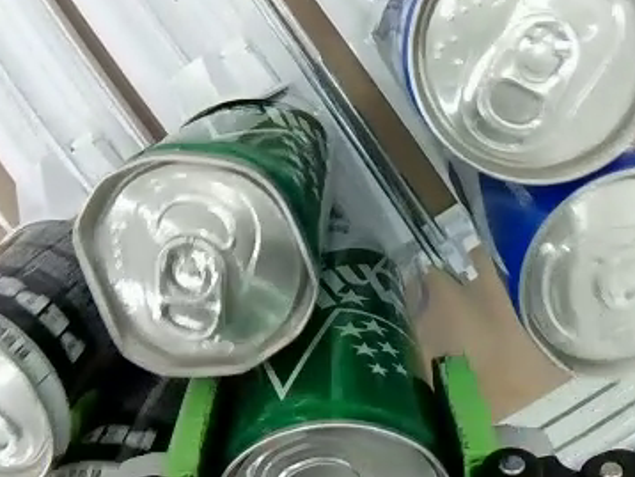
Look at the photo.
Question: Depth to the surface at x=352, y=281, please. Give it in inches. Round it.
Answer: 7 in.

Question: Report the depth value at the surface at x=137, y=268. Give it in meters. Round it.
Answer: 0.13 m.

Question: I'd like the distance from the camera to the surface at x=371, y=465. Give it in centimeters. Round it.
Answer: 12 cm.

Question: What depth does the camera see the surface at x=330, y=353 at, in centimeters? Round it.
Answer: 14 cm.

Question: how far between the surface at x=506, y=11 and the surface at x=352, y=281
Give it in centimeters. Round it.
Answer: 9 cm.

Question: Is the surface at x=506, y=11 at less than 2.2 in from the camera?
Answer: No.

